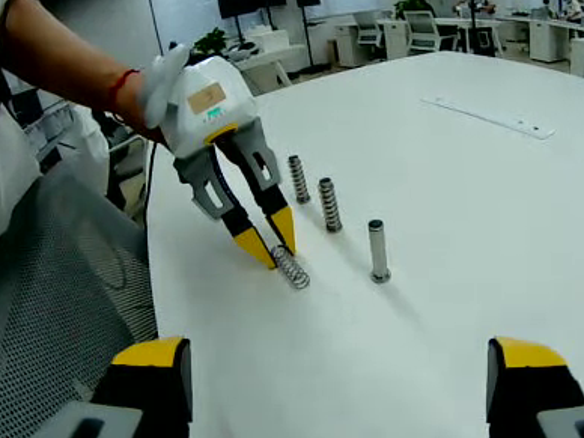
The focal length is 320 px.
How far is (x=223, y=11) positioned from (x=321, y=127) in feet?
13.834

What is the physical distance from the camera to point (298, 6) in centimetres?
407.1

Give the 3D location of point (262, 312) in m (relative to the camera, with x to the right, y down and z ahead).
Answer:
(-0.027, 0.080, 0.266)

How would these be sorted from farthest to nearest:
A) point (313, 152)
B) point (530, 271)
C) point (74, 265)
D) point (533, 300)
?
point (313, 152)
point (74, 265)
point (530, 271)
point (533, 300)

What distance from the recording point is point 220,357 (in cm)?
23.5

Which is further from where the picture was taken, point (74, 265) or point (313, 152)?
point (313, 152)

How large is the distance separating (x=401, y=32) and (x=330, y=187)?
396.8 centimetres

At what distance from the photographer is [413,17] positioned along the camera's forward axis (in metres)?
3.047

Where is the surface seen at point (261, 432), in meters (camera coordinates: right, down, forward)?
(-0.026, 0.143, 0.178)

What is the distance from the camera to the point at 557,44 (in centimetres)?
320.4

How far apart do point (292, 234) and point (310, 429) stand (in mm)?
177

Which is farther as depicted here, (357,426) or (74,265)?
(74,265)

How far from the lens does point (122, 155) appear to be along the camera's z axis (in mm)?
1932

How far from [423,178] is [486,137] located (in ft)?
0.546

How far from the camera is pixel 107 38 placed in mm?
3452

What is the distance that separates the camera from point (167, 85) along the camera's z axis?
0.192 meters

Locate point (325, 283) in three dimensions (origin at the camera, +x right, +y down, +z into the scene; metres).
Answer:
(0.029, 0.057, 0.275)

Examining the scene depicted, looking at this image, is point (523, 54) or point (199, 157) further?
point (523, 54)

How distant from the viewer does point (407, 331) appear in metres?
0.214

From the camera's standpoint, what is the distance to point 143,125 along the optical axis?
26.5cm

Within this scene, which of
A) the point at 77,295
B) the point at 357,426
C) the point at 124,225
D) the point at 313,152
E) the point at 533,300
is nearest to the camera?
the point at 357,426

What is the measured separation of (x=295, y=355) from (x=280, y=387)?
0.028 m

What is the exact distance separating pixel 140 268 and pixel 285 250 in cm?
21.5
